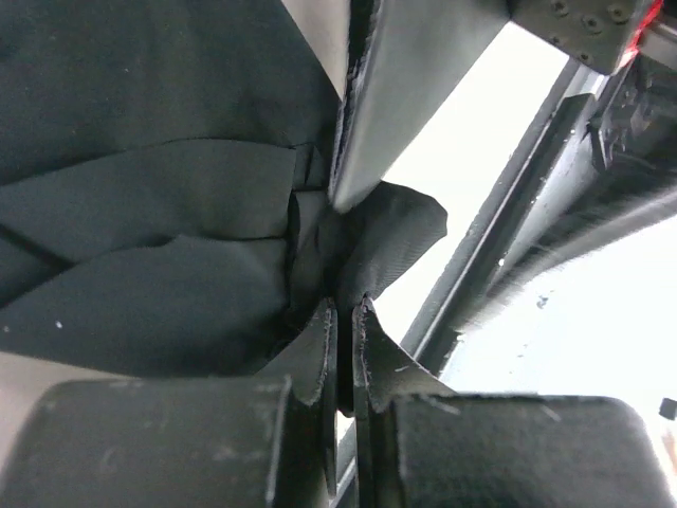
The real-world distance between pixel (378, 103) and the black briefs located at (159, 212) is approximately 2.6 inches.
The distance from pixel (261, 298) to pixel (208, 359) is 0.9 inches.
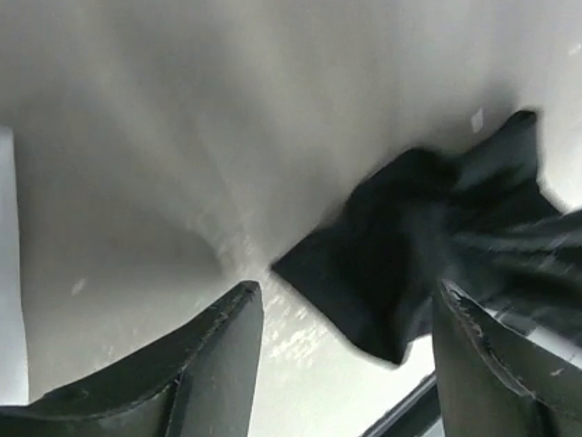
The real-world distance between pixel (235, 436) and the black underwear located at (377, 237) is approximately 2.9 inches.
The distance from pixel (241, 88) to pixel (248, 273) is 2.1 inches.
